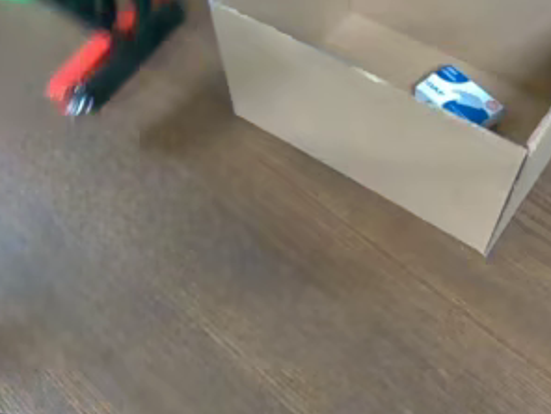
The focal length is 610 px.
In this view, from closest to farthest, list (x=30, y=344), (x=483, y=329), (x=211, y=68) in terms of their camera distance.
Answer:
1. (x=483, y=329)
2. (x=30, y=344)
3. (x=211, y=68)

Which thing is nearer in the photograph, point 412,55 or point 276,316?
point 276,316

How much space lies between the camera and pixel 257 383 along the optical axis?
0.321 meters

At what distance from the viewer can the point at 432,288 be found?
339 millimetres

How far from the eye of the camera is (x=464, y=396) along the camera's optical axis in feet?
1.003

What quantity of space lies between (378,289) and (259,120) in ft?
0.462

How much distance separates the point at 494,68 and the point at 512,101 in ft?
0.094

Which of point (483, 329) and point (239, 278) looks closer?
point (483, 329)

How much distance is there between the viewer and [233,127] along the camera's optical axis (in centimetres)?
41.5

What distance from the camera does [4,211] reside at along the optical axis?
1.299 feet

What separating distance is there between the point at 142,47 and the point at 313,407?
285 millimetres

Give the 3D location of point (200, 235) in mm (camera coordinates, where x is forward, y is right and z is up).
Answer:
(373, -45, -18)

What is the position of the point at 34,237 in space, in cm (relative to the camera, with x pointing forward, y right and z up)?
(38.3, -14.9, -1.9)

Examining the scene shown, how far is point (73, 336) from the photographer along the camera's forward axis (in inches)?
13.60

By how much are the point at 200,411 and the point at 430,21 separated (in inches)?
11.79

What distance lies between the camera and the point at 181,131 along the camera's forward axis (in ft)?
1.371

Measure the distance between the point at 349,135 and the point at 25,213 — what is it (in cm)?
21.2

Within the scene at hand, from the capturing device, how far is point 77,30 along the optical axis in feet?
1.576

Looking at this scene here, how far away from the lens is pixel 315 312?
1.111 ft

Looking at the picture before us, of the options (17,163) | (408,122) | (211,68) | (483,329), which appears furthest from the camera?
(211,68)

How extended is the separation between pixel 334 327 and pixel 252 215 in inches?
3.49

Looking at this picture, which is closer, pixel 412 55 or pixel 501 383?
pixel 501 383

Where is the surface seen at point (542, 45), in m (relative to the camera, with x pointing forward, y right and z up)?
(0.377, 0.171, 0.103)
